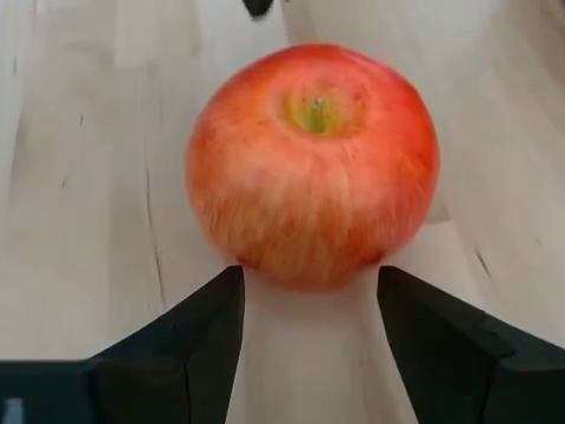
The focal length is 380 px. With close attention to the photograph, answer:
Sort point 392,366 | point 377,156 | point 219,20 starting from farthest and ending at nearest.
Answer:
1. point 219,20
2. point 392,366
3. point 377,156

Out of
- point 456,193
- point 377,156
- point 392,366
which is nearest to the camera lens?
point 377,156

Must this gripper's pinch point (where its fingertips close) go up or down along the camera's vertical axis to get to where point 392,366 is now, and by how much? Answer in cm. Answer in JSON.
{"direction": "down", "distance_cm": 3.4}

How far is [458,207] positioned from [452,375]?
10.0 cm

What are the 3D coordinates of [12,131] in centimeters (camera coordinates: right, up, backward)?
(-13.0, 3.9, -18.4)

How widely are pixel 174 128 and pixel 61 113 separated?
0.059 m

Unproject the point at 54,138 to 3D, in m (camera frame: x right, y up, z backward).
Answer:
(-0.108, 0.035, -0.180)

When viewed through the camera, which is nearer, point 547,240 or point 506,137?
point 547,240

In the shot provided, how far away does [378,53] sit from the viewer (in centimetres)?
19.3

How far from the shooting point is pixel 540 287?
0.140 meters

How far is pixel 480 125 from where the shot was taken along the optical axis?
17.2 cm

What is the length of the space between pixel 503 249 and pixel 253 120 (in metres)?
0.112

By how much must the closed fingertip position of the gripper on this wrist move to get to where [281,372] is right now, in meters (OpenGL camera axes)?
(-0.011, -0.036, -0.023)

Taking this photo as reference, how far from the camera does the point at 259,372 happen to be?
133 millimetres

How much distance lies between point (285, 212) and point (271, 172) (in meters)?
0.010

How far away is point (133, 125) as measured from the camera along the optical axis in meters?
0.181

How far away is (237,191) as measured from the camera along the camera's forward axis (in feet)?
0.309

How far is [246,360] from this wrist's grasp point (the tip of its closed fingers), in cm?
4.8

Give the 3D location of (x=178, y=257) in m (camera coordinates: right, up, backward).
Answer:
(-0.041, -0.018, -0.152)

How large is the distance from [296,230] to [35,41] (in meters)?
0.206

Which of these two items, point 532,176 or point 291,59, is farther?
point 532,176

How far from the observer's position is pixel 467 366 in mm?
65

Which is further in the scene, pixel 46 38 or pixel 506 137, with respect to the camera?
pixel 46 38

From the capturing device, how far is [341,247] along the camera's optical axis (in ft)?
0.309

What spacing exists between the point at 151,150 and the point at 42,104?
0.067m

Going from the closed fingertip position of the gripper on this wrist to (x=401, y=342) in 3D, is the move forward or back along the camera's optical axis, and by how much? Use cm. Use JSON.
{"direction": "back", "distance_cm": 1.8}

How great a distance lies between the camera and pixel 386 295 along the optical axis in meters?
0.100
